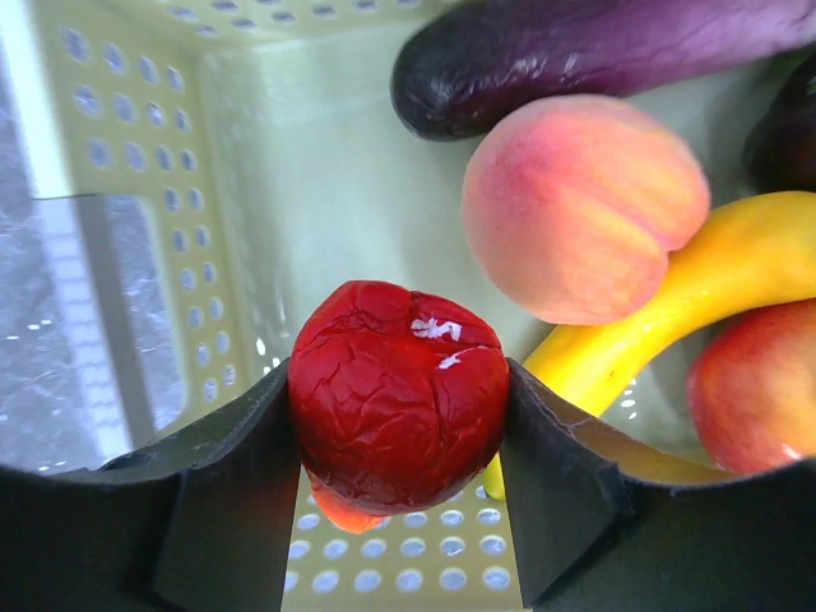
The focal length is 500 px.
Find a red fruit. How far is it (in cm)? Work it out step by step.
Pixel: (400, 375)
Edge pixels: (398, 287), (398, 511)
Apparent size = 511 − 287 = 224 px
Real size ≈ 5.2 cm
Distance from the camera = focal length × real size ÷ apparent size = 500 × 5.2 ÷ 224 = 11.6 cm
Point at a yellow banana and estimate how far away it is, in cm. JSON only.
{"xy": [749, 260], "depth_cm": 15.2}
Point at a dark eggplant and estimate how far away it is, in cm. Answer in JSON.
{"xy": [494, 56], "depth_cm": 16.0}
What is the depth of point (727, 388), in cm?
16.7
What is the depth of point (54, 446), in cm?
25.4
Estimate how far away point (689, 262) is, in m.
0.161
